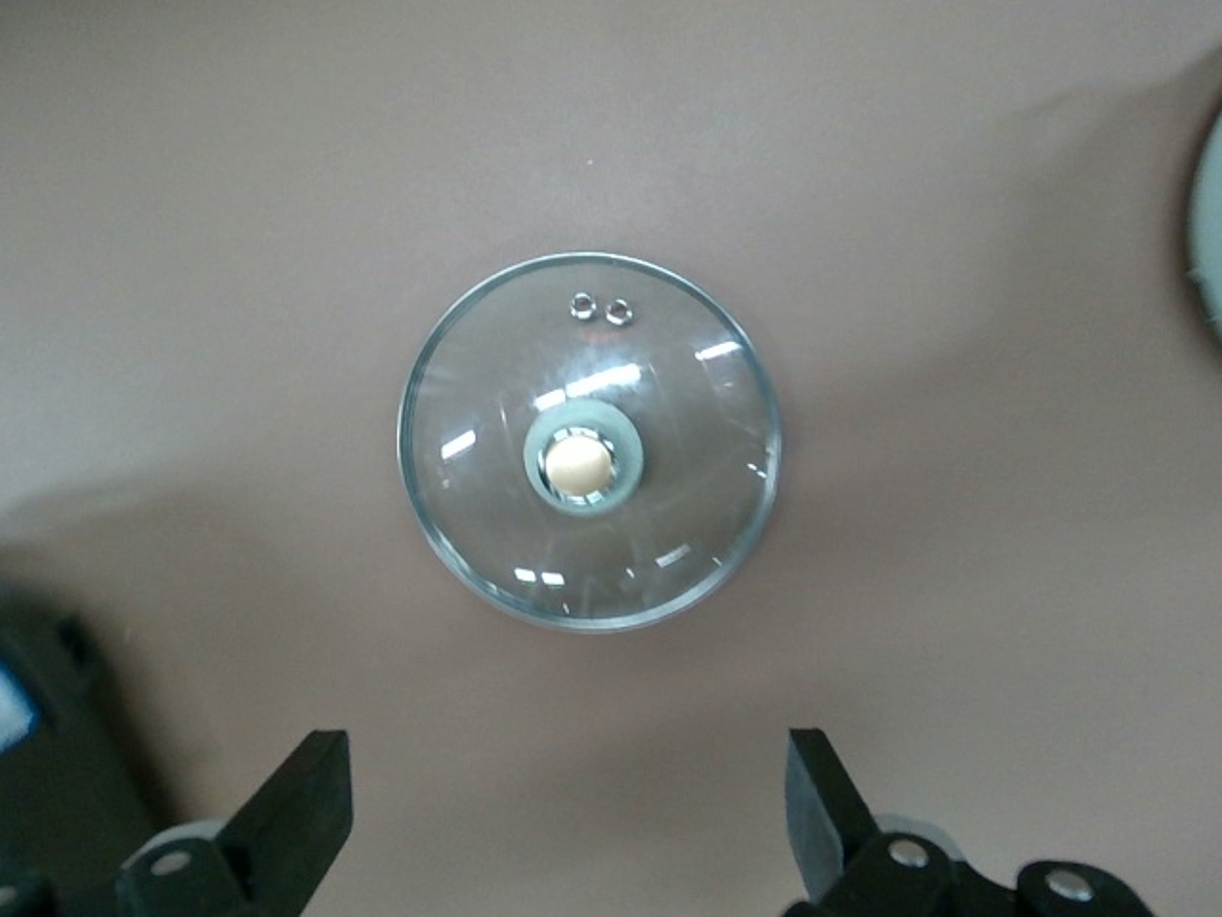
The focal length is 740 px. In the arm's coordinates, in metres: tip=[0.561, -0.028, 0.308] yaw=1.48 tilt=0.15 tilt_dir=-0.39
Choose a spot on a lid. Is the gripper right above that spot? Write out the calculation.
Lid: pixel (592, 419)
Where the gripper would land: (620, 462)
Gap right in the picture ≈ -0.016 m
Gap up in the picture ≈ 0.025 m
Picture right, in the arm's axes = (cos(yaw), sin(yaw)) = (cos(1.48), sin(1.48)) = (0.091, 0.996)
Picture up, in the arm's axes = (-sin(yaw), cos(yaw)) = (-0.996, 0.091)
Move = gap right * picture right + gap up * picture up = -0.016 * (0.091, 0.996) + 0.025 * (-0.996, 0.091) = (-0.026, -0.014) m
Goal = tip + move = (0.561, -0.028) + (-0.026, -0.014) = (0.535, -0.042) m
Length of the move = sqrt((-0.026)^2 + (-0.014)^2) = 0.030 m
Lined up (within 0.02 m)? 0.030 >= 0.02, so no
